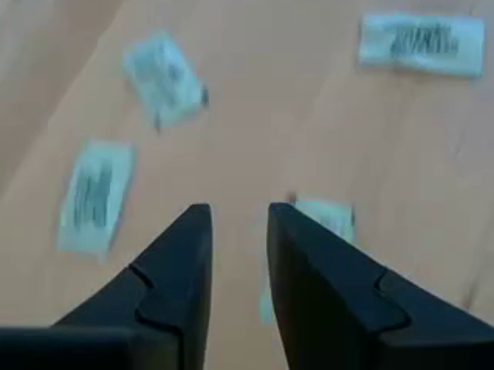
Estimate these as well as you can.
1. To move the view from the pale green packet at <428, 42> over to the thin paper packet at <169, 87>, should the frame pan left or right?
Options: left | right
left
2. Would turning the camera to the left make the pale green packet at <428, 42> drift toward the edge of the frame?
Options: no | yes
yes
